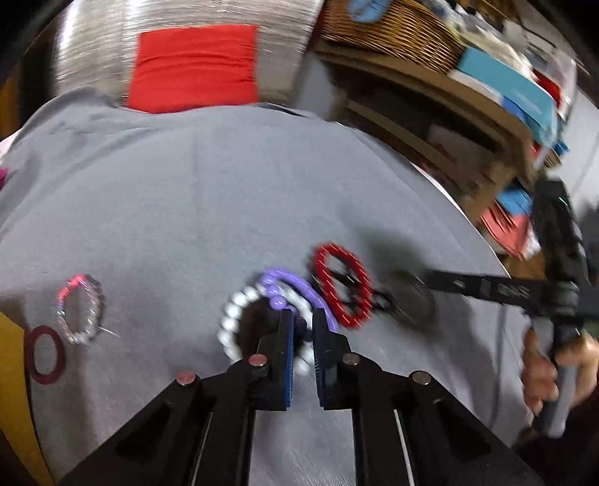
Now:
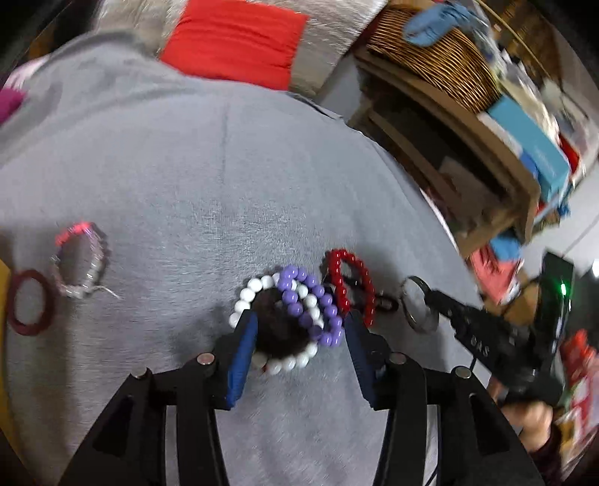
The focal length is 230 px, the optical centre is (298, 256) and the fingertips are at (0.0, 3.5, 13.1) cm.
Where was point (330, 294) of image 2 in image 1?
[319, 294]
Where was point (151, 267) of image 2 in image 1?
[142, 303]
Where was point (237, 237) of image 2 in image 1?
[219, 257]
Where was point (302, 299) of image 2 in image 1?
[292, 303]
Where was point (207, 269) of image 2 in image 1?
[194, 294]
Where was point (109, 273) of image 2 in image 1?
[107, 316]
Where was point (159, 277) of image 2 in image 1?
[151, 311]
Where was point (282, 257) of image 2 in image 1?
[266, 266]
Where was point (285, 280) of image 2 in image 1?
[271, 288]
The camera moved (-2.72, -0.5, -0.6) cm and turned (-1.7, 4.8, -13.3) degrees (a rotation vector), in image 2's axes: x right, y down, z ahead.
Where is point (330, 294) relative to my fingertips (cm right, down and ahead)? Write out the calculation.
Same point in image 1: (319, 294)
Lens distortion: small
Without the rotation = (319, 294) rotated by (1.7, -4.8, 13.3) degrees = (291, 289)
Disparity in x = 291 - 330 = -39 px
Pixels from centre = 291 - 298 = -7 px
Depth = (focal length * move right - pixels from centre * move ahead) / disparity = (230 * (-2.72) - (-7) * (-0.6)) / (-39) = (-625.6 - 4.2) / (-39) = -629.8 / (-39) = 16.1 cm
Right of the camera = (x - centre x) * depth / focal length = (330 - 298) * 16.1 / 230 = 2.2 cm
Down from the camera = (y - centre y) * depth / focal length = (294 - 256) * 16.1 / 230 = 2.7 cm
Offset = (right, down, depth) - fingertips = (2.2, 2.7, 16.1) - (0.0, 3.5, 13.1) = (2.2, -0.8, 3.0) cm
Between the fingers? no
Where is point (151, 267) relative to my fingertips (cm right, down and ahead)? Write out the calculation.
Same point in image 1: (142, 303)
Lens distortion: too large to triangulate
Estimated depth ~ 12.8 cm
Right of the camera ~ -9.6 cm
Down from the camera ~ 0.7 cm
Offset = (right, down, depth) - fingertips = (-9.6, 0.7, 12.8) - (0.0, 3.5, 13.1) = (-9.6, -2.8, -0.3) cm
Between the fingers? no
